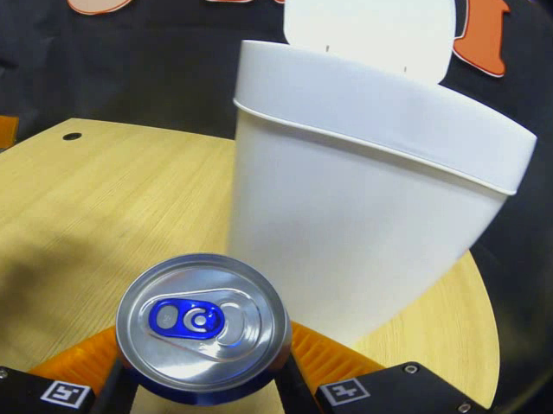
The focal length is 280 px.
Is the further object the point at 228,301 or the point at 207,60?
the point at 207,60

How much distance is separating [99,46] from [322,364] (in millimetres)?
774

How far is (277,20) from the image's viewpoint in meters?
0.41

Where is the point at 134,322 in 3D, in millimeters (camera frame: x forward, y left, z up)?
(88, 51, -52)

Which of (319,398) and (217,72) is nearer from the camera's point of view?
(319,398)

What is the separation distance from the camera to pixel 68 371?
0.07 metres

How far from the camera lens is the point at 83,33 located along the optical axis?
1.414ft

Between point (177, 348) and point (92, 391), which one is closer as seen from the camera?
point (92, 391)

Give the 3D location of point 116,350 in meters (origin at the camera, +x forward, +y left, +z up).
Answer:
(0.090, 0.064, -0.073)

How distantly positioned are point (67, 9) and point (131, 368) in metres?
0.83

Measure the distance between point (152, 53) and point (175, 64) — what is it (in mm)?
65

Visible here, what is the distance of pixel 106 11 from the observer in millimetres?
391

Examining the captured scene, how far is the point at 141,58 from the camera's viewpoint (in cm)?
49.5

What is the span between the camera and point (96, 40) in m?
0.45

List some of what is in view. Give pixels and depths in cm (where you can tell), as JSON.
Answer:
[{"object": "bin", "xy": [364, 205]}, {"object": "pop can", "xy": [204, 325], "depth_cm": 9.2}]

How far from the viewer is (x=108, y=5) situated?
14.91 inches

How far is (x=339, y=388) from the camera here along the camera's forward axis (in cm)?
7.1

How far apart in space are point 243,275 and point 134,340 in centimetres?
5.3
